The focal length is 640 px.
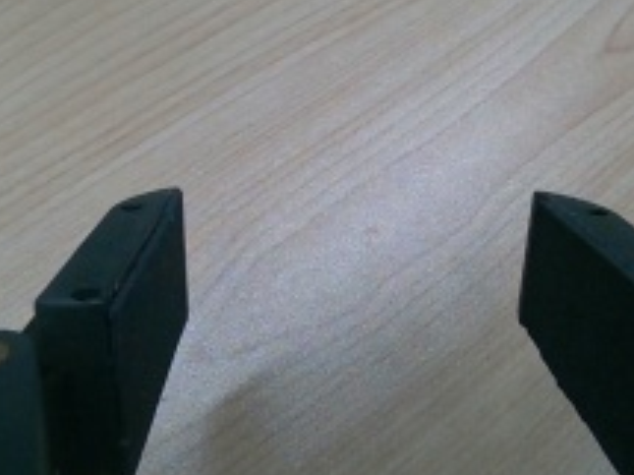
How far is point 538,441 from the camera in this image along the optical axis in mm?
117

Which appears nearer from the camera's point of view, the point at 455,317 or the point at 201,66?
the point at 455,317

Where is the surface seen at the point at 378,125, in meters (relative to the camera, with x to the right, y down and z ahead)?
(0.015, -0.027, 0.155)

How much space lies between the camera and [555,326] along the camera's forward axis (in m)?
0.092

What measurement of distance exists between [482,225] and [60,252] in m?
0.092

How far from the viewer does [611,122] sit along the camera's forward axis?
6.06 inches

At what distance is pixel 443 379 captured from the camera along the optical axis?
0.123 m

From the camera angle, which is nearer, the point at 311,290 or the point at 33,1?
the point at 311,290

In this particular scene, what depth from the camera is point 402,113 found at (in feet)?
0.516

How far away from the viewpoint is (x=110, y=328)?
2.70 inches

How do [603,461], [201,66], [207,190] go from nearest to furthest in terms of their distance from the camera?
[603,461] → [207,190] → [201,66]

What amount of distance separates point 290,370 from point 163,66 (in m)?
0.091

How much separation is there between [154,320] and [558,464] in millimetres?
76

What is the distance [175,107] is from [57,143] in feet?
0.099

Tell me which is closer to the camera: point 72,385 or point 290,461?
point 72,385

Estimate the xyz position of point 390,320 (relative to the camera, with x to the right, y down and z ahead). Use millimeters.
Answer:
(14, 16, 129)

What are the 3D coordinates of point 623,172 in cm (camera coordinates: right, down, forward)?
(6.9, -1.5, 14.6)

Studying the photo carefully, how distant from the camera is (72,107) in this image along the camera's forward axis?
6.34 inches

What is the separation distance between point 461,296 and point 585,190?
4.0 centimetres

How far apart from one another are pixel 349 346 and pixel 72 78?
104mm

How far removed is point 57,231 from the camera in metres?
0.142

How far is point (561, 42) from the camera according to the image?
168 mm

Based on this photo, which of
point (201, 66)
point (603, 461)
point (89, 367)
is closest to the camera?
point (89, 367)
